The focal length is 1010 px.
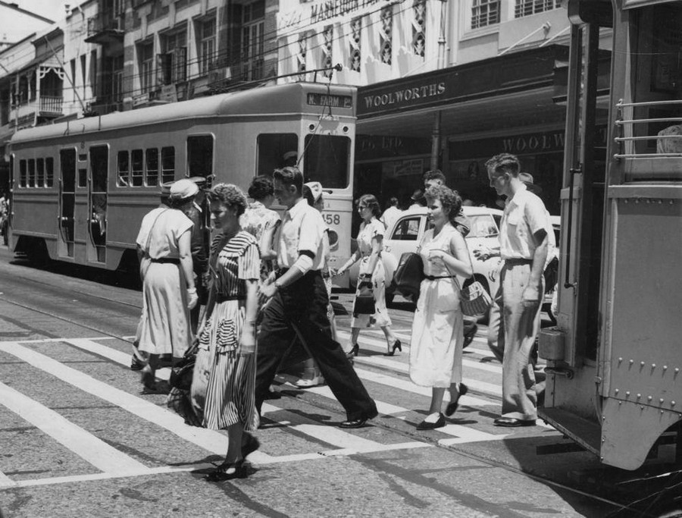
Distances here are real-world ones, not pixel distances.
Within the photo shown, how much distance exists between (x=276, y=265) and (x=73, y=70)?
44.2 m

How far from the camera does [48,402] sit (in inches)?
317

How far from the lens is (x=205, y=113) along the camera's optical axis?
16.9m

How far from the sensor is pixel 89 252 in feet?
66.3

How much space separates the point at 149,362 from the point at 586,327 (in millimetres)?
4248

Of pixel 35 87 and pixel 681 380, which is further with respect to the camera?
pixel 35 87

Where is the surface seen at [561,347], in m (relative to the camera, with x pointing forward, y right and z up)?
(5.72, 1.25, -0.50)

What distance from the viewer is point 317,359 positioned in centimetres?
736

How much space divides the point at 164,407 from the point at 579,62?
4.21 metres

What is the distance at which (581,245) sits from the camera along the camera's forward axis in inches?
222

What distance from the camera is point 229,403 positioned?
227 inches

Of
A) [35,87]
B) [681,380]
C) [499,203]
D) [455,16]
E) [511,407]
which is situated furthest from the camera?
[35,87]

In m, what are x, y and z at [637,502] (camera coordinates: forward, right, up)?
(4.51, 1.33, -1.09)

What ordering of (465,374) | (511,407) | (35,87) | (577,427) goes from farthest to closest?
(35,87), (465,374), (511,407), (577,427)

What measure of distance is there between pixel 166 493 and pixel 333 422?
2.19m

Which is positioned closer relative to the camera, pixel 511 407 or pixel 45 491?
pixel 45 491

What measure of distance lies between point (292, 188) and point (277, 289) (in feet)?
2.73

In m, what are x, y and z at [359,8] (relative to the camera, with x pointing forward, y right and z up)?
(26.89, 0.50, 6.67)

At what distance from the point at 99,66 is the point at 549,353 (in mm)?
43015

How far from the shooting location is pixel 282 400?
8.45 m

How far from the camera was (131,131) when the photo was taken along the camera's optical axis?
18625 millimetres

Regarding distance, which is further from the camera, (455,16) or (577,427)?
(455,16)

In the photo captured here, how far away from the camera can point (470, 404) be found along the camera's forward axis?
8461mm
